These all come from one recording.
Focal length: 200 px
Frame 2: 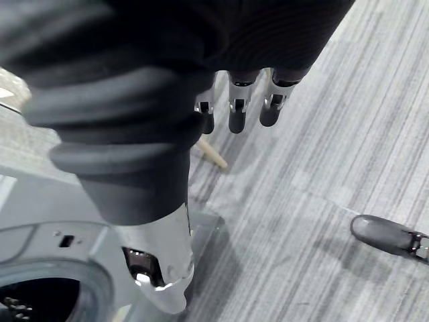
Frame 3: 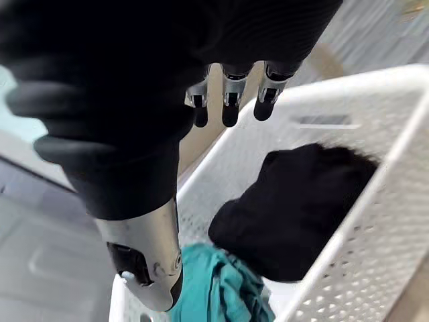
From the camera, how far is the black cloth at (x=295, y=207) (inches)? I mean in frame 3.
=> 10.0 inches
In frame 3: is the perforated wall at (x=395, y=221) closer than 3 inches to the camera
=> No
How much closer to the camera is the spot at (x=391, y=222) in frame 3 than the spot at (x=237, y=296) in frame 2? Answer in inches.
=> 15.9 inches
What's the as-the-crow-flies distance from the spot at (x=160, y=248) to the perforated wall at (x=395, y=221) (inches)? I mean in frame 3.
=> 7.4 inches
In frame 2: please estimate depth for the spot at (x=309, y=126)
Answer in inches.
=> 24.7 inches
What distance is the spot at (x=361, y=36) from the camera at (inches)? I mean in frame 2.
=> 25.3 inches
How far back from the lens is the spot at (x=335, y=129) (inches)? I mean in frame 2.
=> 23.3 inches
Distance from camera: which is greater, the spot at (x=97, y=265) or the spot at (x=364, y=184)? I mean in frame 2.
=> The spot at (x=364, y=184)
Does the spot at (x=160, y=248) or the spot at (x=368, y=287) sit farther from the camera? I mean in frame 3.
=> The spot at (x=368, y=287)
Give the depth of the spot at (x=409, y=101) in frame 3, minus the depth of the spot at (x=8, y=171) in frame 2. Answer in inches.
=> -1.8 inches
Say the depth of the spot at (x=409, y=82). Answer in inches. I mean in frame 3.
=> 6.9 inches
